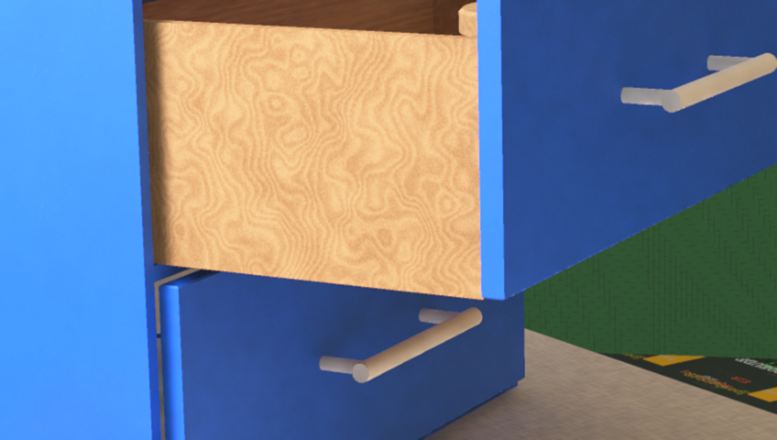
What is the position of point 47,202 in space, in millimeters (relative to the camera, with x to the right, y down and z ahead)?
(-174, -9, 1246)

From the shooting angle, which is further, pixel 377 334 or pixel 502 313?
pixel 502 313

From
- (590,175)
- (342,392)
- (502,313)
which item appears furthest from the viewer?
(502,313)

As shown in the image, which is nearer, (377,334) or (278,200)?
(278,200)

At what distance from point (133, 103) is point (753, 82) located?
1.286ft

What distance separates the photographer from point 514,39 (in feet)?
3.70

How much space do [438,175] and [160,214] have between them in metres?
0.16

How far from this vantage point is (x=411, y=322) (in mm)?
1456

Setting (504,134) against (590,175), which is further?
(590,175)

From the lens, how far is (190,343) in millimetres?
1246

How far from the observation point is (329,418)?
54.29 inches

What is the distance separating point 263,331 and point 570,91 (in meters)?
0.23

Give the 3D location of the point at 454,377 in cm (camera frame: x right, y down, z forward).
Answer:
(4.1, 9.7, 151.1)

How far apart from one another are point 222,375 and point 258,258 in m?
0.10

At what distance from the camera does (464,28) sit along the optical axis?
132.3 centimetres

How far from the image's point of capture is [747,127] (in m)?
1.40

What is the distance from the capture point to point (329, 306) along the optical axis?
4.489 feet

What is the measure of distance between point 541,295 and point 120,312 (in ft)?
11.13

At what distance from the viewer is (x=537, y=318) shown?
461.2 centimetres

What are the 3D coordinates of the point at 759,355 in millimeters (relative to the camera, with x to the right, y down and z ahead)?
(689, 251, 4537)

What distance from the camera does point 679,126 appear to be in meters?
1.31

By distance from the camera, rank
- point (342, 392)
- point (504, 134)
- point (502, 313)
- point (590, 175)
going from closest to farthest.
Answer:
point (504, 134)
point (590, 175)
point (342, 392)
point (502, 313)

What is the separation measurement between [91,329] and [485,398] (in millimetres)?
376
